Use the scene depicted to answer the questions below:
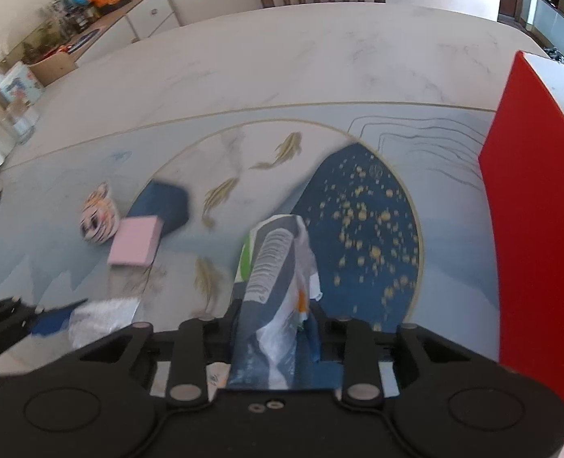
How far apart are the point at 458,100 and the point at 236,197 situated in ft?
0.790

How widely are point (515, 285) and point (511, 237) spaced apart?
32mm

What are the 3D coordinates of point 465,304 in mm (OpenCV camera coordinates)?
(119, 48, 164)

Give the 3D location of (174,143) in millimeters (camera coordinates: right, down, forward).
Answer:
(-111, -89, 289)

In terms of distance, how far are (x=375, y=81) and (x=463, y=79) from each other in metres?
0.107

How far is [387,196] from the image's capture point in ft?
0.698

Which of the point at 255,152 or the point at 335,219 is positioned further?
the point at 255,152

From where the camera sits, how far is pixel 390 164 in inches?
8.90

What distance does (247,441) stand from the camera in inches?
1.74

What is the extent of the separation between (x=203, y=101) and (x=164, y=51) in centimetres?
22.5

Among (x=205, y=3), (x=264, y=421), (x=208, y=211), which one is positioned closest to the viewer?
(x=264, y=421)

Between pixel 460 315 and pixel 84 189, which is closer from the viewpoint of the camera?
pixel 460 315

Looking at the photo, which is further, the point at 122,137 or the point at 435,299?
the point at 122,137

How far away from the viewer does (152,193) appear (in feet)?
0.860

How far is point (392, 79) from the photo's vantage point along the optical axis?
0.909 ft

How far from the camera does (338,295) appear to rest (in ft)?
0.610

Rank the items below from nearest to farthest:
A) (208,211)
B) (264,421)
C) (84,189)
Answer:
(264,421)
(208,211)
(84,189)

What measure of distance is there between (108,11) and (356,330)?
122.5 cm

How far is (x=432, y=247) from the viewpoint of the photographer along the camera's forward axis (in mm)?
188

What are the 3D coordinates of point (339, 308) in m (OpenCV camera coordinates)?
(0.036, 0.050, 0.181)

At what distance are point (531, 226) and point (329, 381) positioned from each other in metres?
0.147

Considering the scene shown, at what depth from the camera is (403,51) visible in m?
0.302

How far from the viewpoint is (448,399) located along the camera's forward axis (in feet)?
0.162
